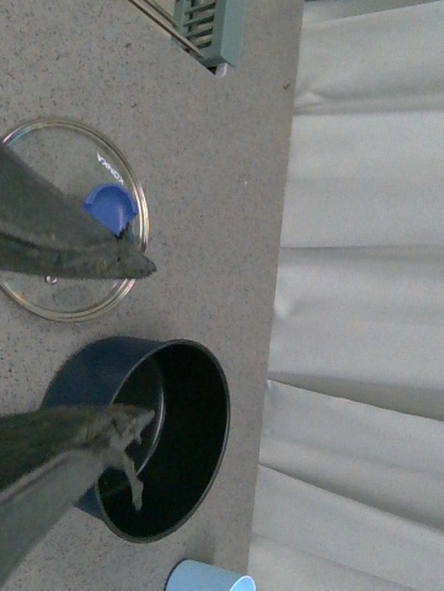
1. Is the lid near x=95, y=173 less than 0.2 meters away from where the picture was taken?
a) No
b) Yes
a)
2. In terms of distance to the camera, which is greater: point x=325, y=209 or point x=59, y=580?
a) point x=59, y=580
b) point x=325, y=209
b)
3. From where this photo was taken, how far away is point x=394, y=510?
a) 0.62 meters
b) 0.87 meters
a)
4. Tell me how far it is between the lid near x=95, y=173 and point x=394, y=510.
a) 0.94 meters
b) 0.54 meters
b)
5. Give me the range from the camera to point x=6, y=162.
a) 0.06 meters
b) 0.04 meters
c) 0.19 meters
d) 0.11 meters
a)
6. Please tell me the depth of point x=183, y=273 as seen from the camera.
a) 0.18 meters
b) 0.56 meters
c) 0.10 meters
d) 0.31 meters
b)
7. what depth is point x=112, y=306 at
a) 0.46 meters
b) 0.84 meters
a)
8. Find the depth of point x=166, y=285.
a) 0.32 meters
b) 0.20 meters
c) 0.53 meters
c)
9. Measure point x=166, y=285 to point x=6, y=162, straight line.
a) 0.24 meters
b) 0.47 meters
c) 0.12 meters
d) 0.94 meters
b)
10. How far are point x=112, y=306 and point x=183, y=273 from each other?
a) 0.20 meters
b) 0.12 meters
b)
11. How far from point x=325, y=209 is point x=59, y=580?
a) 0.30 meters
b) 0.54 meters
b)
